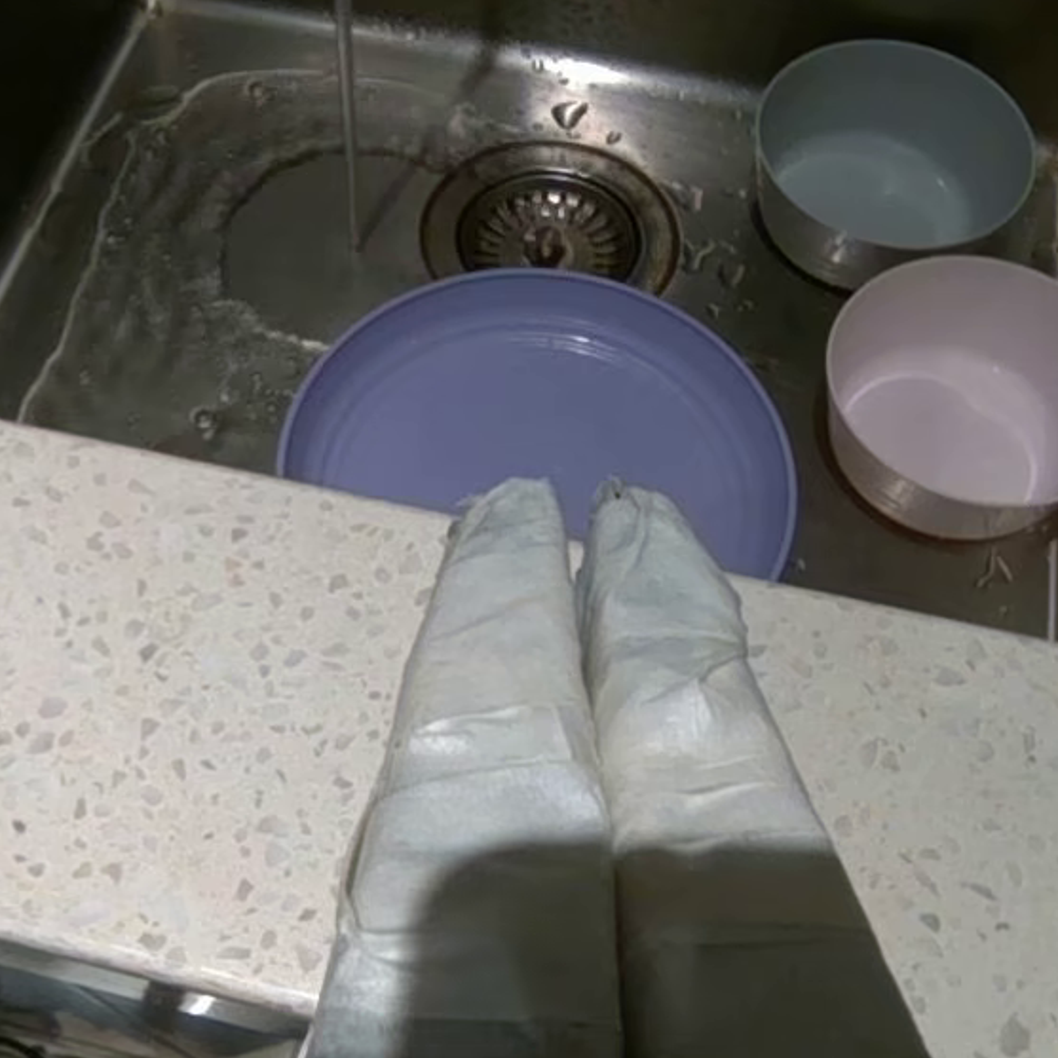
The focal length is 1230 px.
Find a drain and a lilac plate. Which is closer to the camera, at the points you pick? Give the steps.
Drain: pixel (542, 206), depth ≈ 57.0 cm
Lilac plate: pixel (525, 371), depth ≈ 51.5 cm
Comparison: 51.5 < 57.0
Closer to the camera: lilac plate
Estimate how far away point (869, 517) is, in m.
0.49
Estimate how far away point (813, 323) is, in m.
0.54
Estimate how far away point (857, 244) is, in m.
0.51
